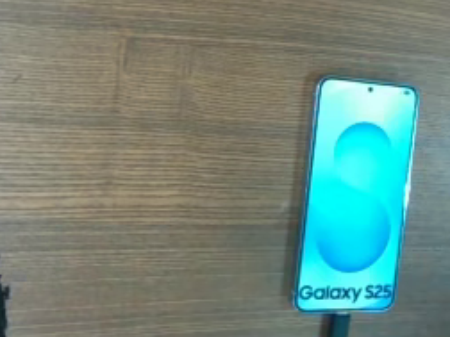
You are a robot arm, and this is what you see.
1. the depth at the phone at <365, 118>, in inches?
14 in
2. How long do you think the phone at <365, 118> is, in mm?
144 mm
